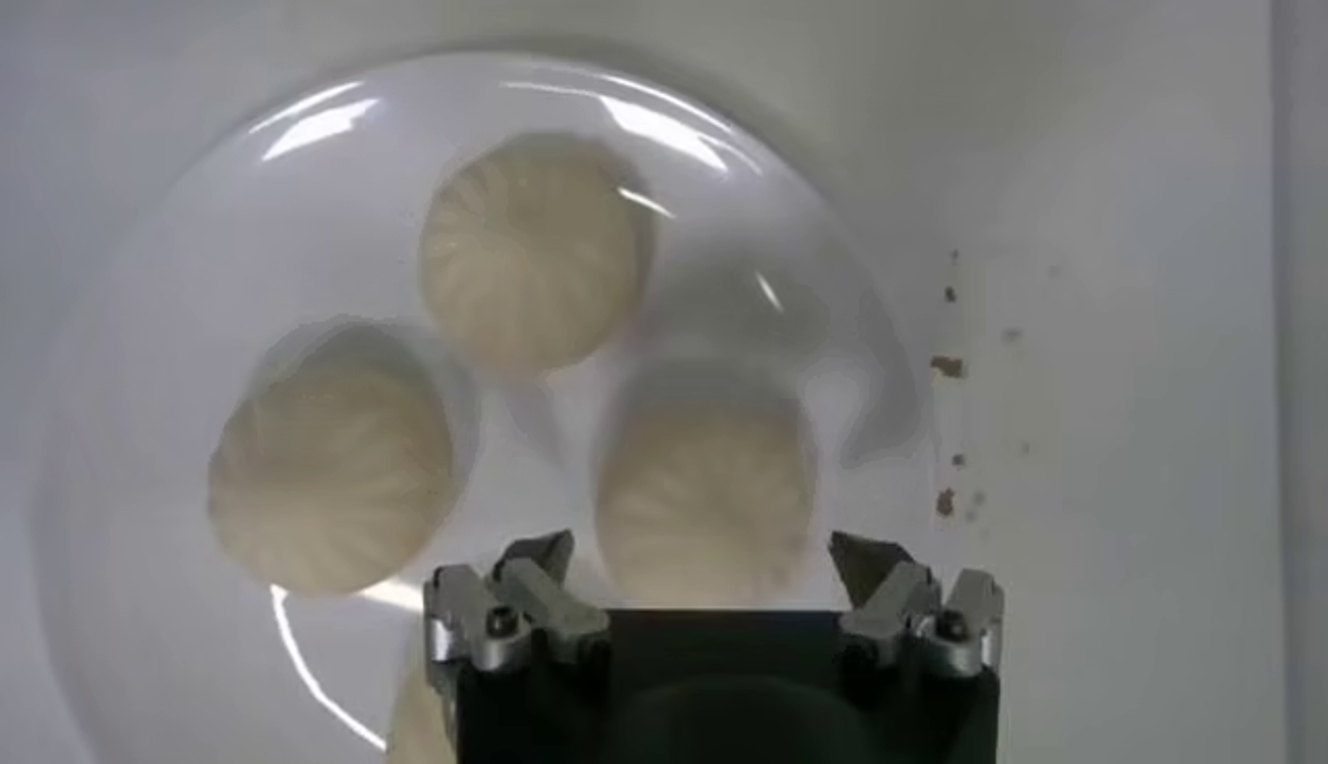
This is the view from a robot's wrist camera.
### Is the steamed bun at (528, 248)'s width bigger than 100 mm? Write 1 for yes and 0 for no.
0

